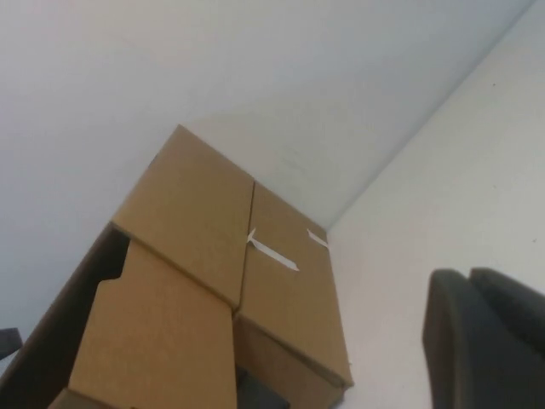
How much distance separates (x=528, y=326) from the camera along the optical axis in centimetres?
8.5

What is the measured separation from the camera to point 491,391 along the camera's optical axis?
0.054 metres

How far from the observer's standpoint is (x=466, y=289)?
0.098 m

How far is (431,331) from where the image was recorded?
115 millimetres

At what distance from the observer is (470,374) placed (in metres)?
0.061

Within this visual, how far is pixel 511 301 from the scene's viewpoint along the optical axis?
3.67 inches

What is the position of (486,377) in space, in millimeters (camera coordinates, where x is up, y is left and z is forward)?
(-19, -26, 60)

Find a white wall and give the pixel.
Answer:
(212, 69)

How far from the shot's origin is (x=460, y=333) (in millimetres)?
79

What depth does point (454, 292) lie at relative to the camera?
0.318ft
